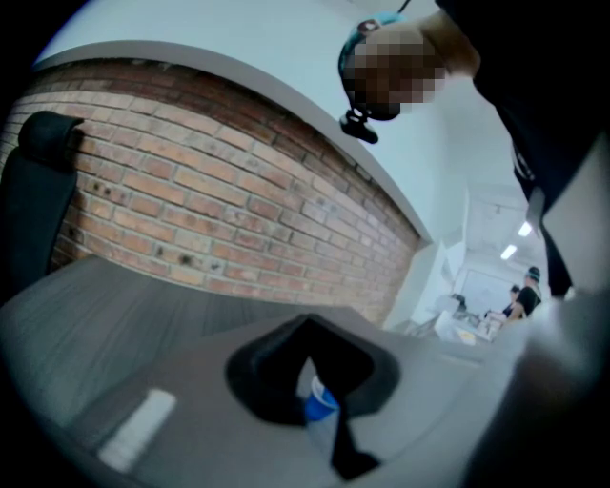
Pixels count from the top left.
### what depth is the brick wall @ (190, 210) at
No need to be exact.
The brick wall @ (190, 210) sits 335 mm from the camera.

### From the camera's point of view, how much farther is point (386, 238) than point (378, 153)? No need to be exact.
The additional distance from the camera to point (386, 238), beyond point (378, 153), is 340 mm.

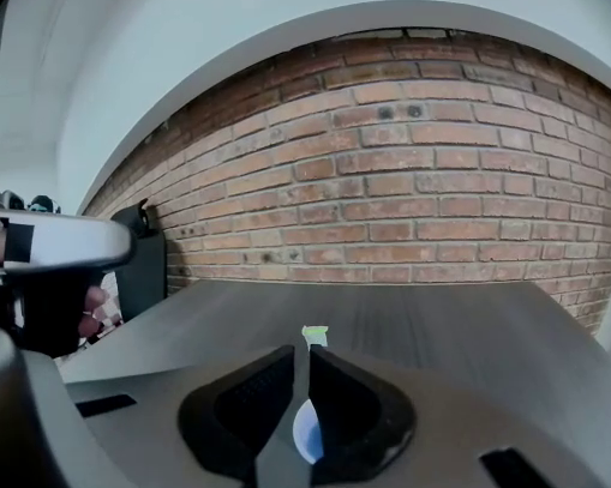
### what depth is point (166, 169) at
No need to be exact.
Point (166, 169) sits 590 mm from the camera.

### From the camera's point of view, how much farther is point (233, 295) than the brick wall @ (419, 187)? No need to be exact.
The additional distance from the camera to point (233, 295), beyond the brick wall @ (419, 187), is 135 mm.

